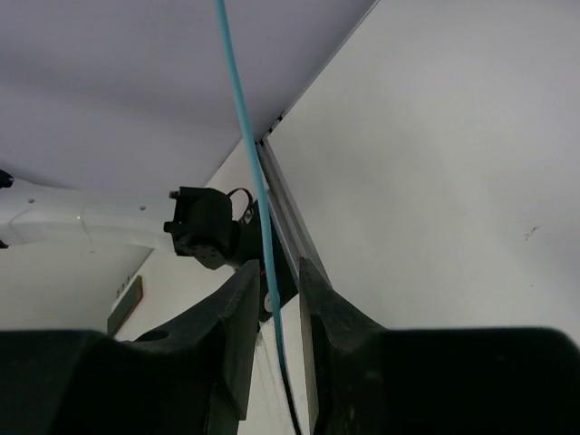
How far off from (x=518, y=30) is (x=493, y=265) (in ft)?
0.780

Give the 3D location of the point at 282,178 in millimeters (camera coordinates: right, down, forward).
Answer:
(-15, -67, 573)

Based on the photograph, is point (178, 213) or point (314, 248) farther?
point (314, 248)

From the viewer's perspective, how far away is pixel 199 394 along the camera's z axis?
2.50 inches

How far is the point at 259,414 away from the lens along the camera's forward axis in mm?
427

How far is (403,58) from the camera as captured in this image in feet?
1.496

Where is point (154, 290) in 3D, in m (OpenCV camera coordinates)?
(-0.307, 0.157, 0.797)

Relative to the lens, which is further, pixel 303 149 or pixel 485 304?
pixel 303 149

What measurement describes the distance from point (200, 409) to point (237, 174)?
2.082 feet

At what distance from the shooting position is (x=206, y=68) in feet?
2.012

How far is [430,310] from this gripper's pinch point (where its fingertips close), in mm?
220

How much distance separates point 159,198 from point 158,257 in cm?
46.4

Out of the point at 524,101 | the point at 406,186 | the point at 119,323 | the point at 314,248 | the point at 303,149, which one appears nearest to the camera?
the point at 524,101

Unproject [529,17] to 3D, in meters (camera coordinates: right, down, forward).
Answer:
(0.231, -0.196, 0.343)

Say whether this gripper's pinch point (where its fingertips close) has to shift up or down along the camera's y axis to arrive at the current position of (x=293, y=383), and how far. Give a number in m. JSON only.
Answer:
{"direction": "down", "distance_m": 0.166}

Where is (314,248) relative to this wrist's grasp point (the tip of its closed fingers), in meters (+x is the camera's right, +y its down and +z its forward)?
(0.035, 0.017, 0.310)

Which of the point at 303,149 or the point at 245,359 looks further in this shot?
the point at 303,149

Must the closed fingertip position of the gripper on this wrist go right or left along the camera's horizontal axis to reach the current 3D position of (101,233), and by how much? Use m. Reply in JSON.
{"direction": "left", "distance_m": 0.220}

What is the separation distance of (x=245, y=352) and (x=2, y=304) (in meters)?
1.031

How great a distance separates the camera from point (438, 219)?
342 millimetres

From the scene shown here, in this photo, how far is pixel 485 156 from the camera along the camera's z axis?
32.8 centimetres

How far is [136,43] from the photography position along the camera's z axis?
561 millimetres

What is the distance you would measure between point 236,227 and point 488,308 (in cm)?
30.3

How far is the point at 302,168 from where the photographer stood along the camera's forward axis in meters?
0.543

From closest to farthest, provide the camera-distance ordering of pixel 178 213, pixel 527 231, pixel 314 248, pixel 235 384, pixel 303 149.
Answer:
1. pixel 235 384
2. pixel 527 231
3. pixel 178 213
4. pixel 314 248
5. pixel 303 149

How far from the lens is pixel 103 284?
930 mm

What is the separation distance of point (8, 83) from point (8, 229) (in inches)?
11.64
